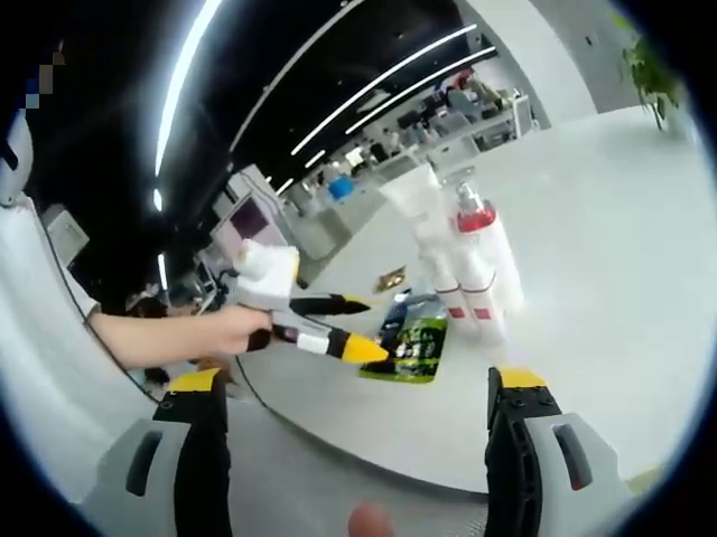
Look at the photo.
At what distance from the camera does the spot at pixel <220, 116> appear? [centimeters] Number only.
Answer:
250.6
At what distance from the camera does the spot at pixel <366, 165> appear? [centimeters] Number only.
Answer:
464.7
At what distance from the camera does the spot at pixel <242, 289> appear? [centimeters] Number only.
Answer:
24.7
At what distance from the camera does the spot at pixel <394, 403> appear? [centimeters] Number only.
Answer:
23.2
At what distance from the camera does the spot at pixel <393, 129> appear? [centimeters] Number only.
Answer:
427.9
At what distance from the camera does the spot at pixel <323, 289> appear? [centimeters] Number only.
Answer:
69.2
